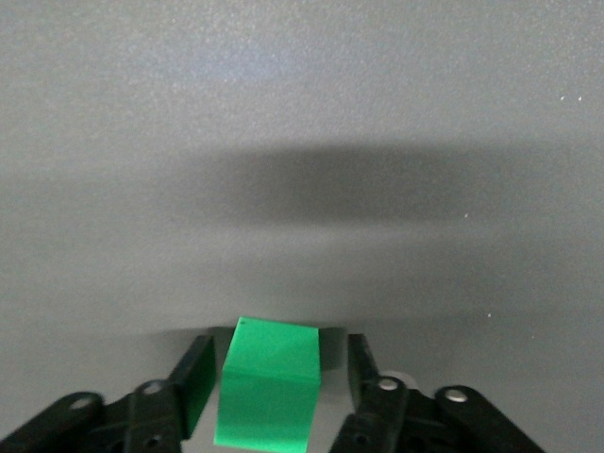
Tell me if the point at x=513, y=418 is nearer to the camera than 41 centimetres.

Yes

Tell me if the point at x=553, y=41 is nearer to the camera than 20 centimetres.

Yes

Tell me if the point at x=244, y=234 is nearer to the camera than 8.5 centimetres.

No

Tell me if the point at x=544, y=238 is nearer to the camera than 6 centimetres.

No

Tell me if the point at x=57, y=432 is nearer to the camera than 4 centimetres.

No

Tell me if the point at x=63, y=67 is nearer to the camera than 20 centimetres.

Yes

